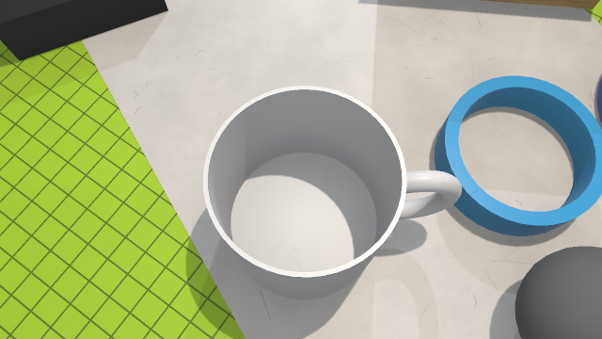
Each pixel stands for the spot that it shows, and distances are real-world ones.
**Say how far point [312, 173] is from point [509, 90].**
~0.13 m

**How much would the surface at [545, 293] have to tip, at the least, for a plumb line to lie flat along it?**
~27 deg

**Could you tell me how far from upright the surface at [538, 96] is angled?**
~0 deg

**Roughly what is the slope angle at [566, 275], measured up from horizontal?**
~50 deg

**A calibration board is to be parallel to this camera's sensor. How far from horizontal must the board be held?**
~21 deg

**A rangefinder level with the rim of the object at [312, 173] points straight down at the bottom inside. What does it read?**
~0.07 m

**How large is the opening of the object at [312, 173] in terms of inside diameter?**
~0.08 m

